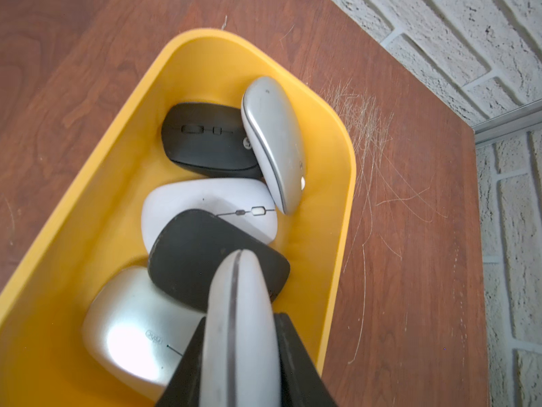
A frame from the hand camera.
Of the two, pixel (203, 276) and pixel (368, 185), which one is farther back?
pixel (368, 185)
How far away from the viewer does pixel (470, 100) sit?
approx. 48.6 cm
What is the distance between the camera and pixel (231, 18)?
approx. 24.8 cm
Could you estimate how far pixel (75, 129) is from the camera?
approx. 15.2 cm
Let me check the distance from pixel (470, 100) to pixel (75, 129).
approx. 63.7 cm
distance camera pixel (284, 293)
approx. 19.3 cm
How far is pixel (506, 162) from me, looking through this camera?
approx. 48.5 cm
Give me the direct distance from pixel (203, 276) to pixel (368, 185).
approx. 24.4 cm
